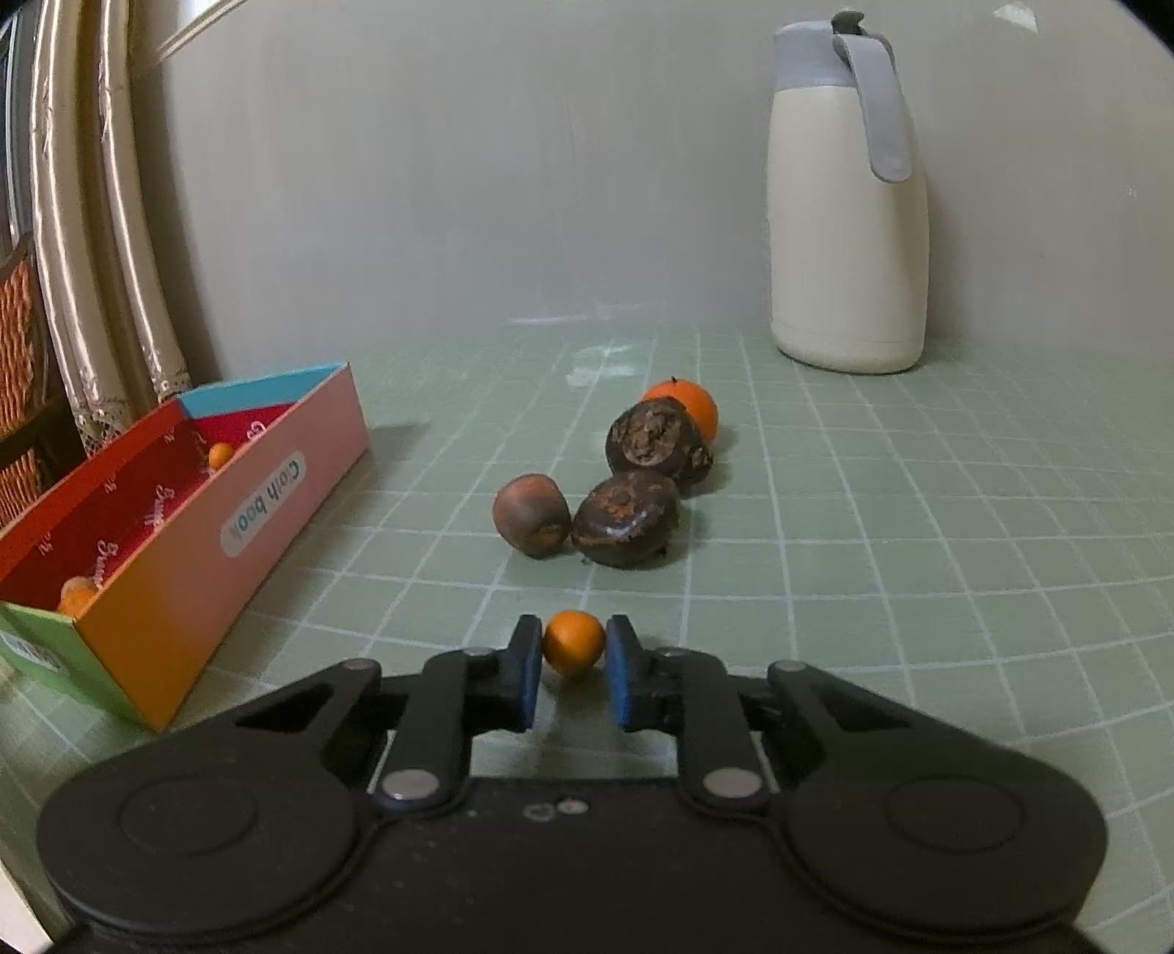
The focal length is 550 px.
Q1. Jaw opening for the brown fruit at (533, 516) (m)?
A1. 0.029

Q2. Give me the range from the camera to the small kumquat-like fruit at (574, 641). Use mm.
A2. 130

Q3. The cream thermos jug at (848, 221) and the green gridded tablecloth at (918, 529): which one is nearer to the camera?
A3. green gridded tablecloth

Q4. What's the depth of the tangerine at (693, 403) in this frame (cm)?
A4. 25.2

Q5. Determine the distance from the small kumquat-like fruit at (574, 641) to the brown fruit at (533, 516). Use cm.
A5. 8.0

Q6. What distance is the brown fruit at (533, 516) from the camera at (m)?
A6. 0.203

